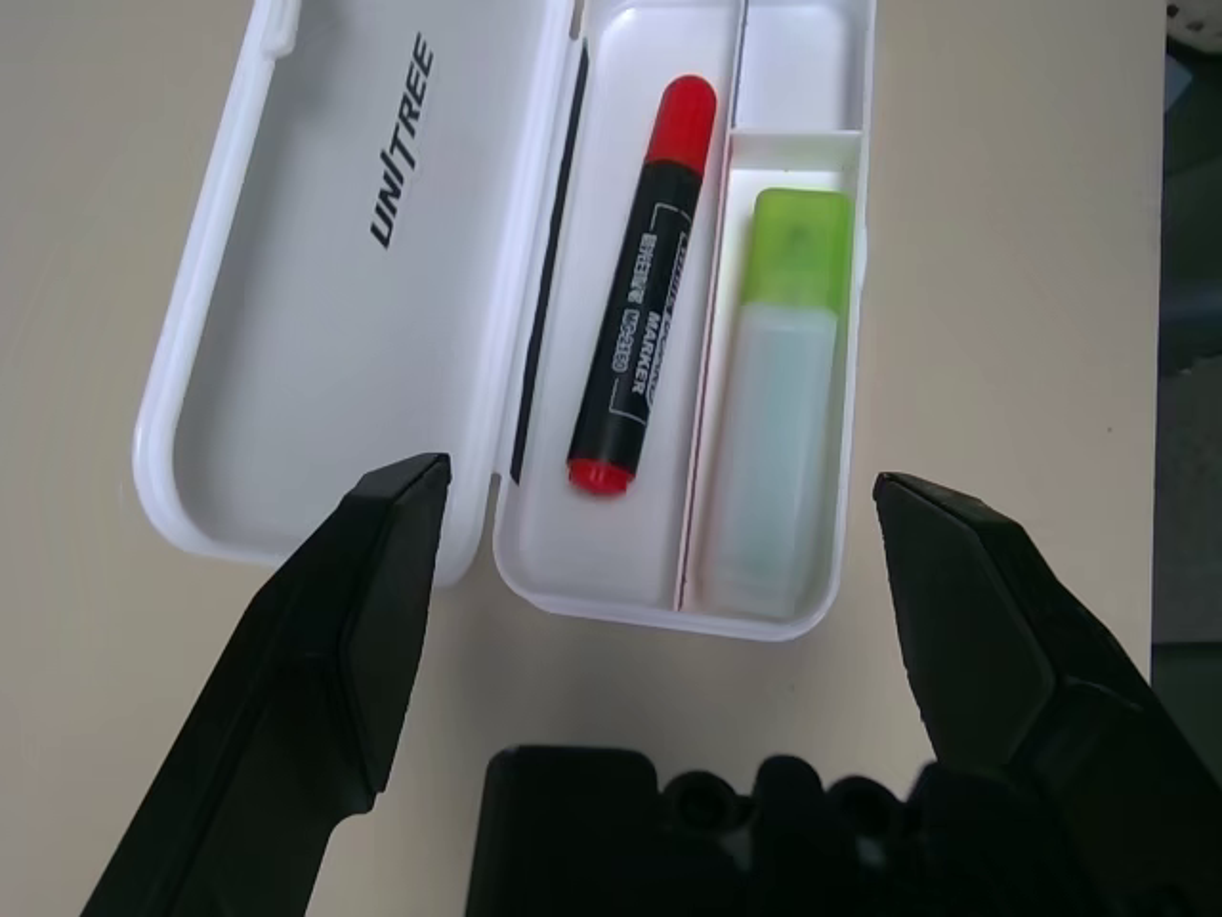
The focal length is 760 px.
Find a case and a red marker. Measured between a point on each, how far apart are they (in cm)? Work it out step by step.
Case: pixel (401, 256), depth ≈ 17.7 cm
Red marker: pixel (608, 438), depth ≈ 19.3 cm
Difference in the image plane ≈ 6.4 cm
Depth difference = 19.3 − 17.7 = 1.6 cm
Distance = √(difference in the image plane² + depth difference²) = √(6.4² + 1.6²) = 6.6 cm
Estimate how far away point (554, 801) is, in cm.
6.1
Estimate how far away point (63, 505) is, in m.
0.228
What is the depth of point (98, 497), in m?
0.227
